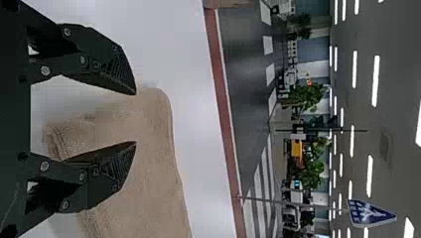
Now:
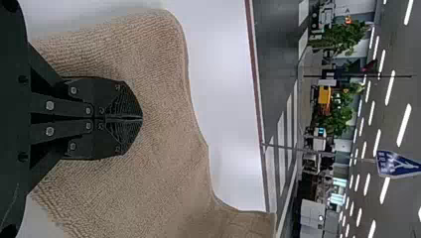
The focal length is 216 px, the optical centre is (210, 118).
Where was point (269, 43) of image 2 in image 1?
[241, 100]
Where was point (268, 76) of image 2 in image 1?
[242, 130]
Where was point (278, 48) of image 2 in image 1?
[250, 105]
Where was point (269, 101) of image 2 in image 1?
[244, 154]
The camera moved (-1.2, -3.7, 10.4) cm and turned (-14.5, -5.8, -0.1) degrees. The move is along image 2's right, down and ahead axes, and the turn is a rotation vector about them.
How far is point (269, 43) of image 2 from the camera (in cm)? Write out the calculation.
Match in image 1: (241, 100)
Lens distortion: small
Corrected for the turn = (241, 100) rotated by (14.5, 5.8, 0.1) degrees = (266, 42)
Disparity in x = 266 − 269 = -3 px, too small to triangulate
Estimated depth ≈ 332.5 cm
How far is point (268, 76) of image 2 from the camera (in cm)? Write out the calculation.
Match in image 1: (242, 130)
Lens distortion: small
Corrected for the turn = (242, 130) rotated by (14.5, 5.8, 0.1) degrees = (266, 74)
Disparity in x = 266 − 268 = -2 px, too small to triangulate
Estimated depth ≈ 341.2 cm
